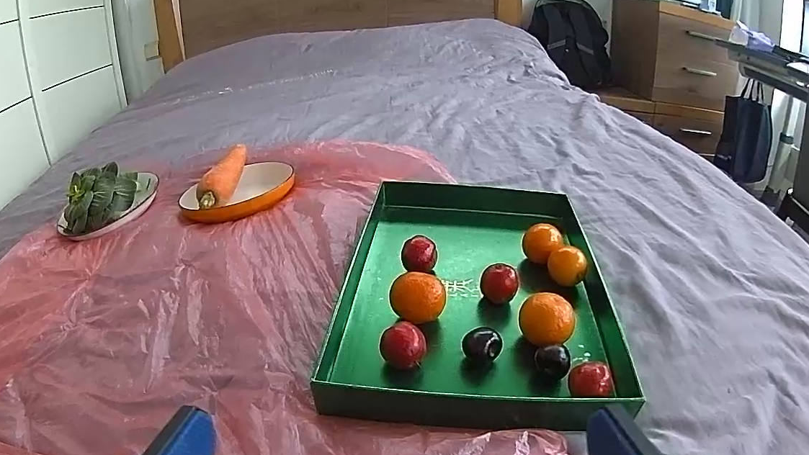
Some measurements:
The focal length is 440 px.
Q: Quick check: is the red fruit at [403, 343] less than 2 cm wide?
a: Yes
b: No
A: b
Q: Which way must the red fruit at [403, 343] move to reach the orange at [547, 314], left or right?
a: left
b: right
A: b
Q: Judging by depth from the camera, is the green tray at [475, 227] farther or closer than the red fruit at [403, 343]?
a: farther
b: closer
A: a
Q: On the screen, to get to the green tray at [475, 227], which vertical direction does the red fruit at [403, 343] need to take?
a: down
b: up
A: b
Q: which way does the green tray at [475, 227] move in the image to get to the orange at [547, 314], up or down?
a: down
b: up
A: a
